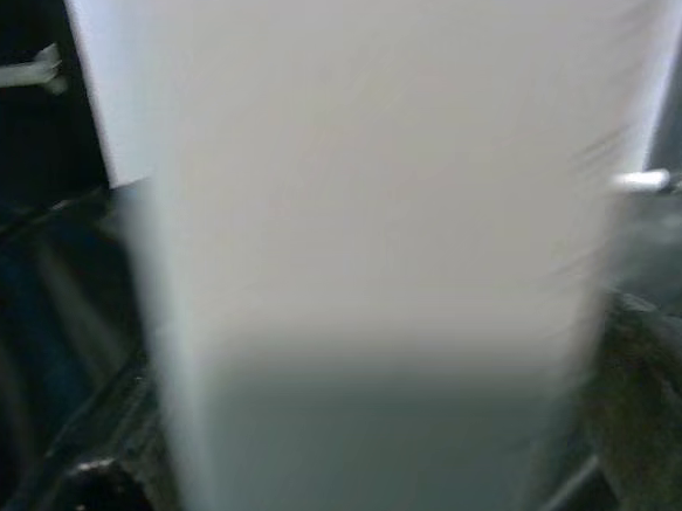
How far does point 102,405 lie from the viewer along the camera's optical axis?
0.212 feet

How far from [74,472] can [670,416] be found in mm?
76

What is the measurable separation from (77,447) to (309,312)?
0.033 m

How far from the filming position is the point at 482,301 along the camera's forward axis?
0.061m

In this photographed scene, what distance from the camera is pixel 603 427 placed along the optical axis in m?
0.071

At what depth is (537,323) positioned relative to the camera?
0.211 feet

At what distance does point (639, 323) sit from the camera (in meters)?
0.069

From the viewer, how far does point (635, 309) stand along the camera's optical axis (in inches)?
2.82

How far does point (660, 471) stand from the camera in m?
0.064

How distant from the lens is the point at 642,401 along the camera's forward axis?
0.066 m

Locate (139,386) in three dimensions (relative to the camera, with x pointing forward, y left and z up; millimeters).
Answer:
(64, 27, -18)

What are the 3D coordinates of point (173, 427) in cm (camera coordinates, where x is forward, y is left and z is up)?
(6.3, 2.2, -2.3)

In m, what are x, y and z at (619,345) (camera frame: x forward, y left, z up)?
(0.069, -0.040, -0.013)

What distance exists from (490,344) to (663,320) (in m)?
0.028

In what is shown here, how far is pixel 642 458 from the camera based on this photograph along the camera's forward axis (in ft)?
0.216
